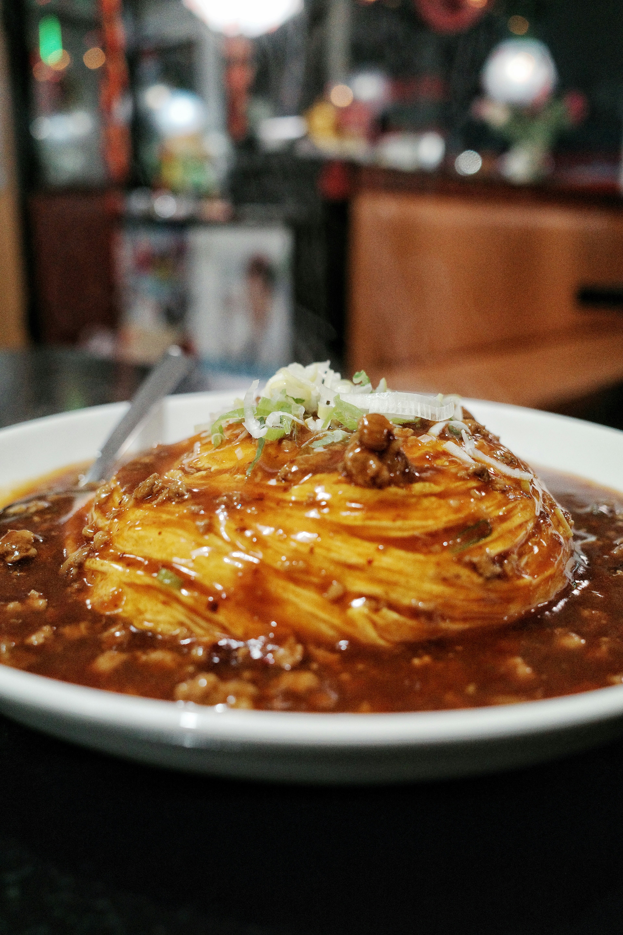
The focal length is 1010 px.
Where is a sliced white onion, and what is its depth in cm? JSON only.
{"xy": [402, 405], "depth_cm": 29.1}
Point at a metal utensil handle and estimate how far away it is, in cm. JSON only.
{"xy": [140, 409], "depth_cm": 37.9}
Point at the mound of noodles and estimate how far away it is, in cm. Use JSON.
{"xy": [323, 537], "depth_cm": 25.7}
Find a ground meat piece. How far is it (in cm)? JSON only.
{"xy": [216, 691], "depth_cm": 22.9}
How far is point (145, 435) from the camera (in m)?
0.385
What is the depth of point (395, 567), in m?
0.257
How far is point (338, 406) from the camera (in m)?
0.289
